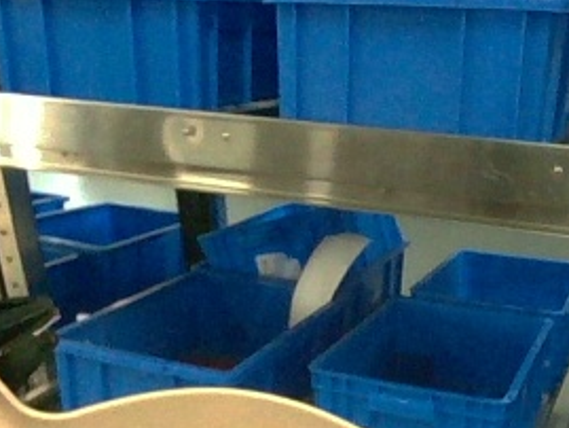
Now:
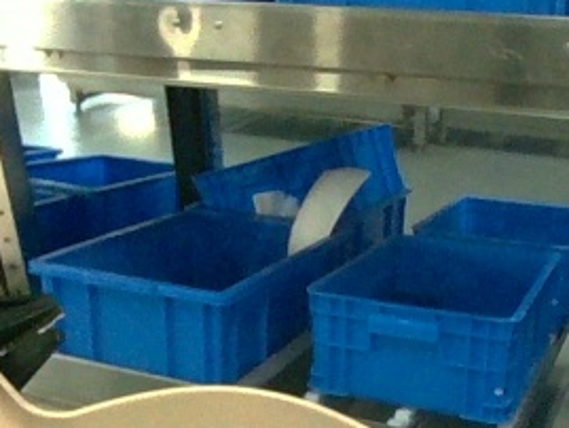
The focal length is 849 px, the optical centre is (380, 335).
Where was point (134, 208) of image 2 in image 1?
[141, 265]
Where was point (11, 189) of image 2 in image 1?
[24, 258]
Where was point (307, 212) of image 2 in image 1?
[309, 279]
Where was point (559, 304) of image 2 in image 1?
[552, 364]
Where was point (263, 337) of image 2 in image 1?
hidden
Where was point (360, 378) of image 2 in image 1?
out of view
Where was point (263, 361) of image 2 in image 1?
out of view
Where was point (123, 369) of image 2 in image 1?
out of view
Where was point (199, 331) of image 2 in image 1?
hidden
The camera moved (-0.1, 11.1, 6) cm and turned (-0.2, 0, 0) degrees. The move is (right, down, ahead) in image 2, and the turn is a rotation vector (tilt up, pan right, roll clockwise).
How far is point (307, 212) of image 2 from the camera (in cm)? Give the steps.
In image 1: (309, 279)
Lens distortion: small
Corrected for the turn = (309, 279) rotated by (0.2, 0, 0) degrees = (309, 276)
Shift in y = 276 − 212 = 64 px
Pixels from centre = 276 − 335 = -59 px
Depth = (focal length × move down − pixels from centre × move ahead) / shift = (849 × 11.1 − (-59) × 6) / 64 = (9423.9 − (-354)) / 64 = 9777.9 / 64 = 152.8 cm
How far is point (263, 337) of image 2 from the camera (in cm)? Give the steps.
In image 1: hidden, so can't triangulate
Estimated depth ≈ 130.6 cm
